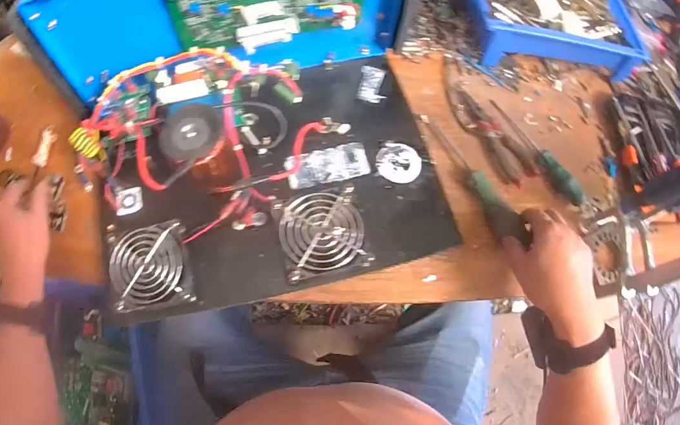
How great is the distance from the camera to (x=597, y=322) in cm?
31.8

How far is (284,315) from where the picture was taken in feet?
3.685

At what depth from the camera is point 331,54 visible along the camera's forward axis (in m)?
0.469

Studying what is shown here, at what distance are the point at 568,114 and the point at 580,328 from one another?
34.9cm

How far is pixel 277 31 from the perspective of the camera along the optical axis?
1.257ft

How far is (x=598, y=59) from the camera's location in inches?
21.48

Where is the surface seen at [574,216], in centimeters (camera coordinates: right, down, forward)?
(31.6, 1.1, 46.3)

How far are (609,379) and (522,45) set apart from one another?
1.509ft

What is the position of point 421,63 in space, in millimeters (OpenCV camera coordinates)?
(118, -207, 521)

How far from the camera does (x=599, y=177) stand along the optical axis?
0.484 m

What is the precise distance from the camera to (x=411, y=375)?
0.518 meters

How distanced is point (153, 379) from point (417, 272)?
497 millimetres

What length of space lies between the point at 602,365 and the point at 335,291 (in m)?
0.297

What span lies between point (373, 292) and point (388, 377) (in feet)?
0.595

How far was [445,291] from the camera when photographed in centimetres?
42.4

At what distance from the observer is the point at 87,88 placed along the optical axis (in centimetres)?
38.8

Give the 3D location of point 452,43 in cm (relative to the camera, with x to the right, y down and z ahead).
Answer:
(17.2, -24.7, 53.5)
